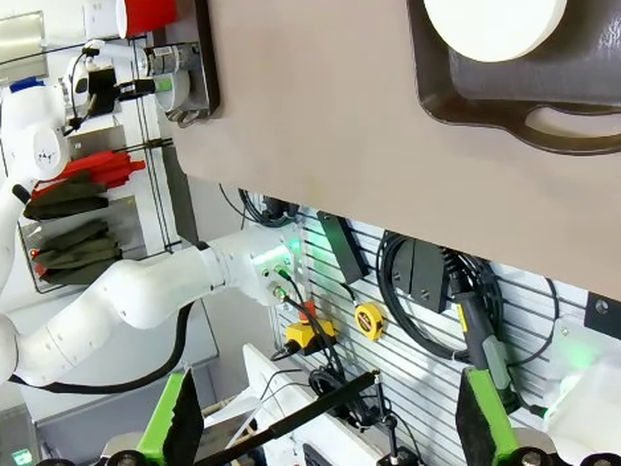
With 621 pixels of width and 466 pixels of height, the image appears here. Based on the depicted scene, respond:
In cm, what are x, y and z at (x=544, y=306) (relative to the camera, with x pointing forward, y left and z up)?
(53.4, -28.6, -8.8)

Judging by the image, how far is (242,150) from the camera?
78.6 centimetres

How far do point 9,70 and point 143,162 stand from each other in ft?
4.777

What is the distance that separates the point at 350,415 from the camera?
3.156ft

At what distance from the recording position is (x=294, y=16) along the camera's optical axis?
0.559 metres

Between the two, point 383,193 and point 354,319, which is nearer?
point 383,193

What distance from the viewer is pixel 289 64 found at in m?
0.599

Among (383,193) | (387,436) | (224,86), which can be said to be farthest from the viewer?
(387,436)

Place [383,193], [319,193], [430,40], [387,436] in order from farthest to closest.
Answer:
[387,436]
[319,193]
[383,193]
[430,40]

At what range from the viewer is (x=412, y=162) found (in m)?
0.463

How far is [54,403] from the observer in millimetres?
3753

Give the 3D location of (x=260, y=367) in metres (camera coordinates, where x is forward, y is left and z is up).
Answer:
(1.268, 0.138, -0.364)

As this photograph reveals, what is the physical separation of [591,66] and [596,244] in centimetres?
13.0

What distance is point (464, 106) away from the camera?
37.5cm

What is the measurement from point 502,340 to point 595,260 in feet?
1.041

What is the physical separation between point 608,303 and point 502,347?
17.4cm

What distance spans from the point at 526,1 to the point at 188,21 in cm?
73.2

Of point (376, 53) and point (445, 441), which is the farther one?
point (445, 441)

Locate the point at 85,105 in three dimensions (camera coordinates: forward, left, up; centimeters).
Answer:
(79.7, 41.2, 23.6)

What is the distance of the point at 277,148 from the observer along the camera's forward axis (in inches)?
27.12

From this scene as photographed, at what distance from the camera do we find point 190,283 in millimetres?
944

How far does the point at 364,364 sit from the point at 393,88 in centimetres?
62.2
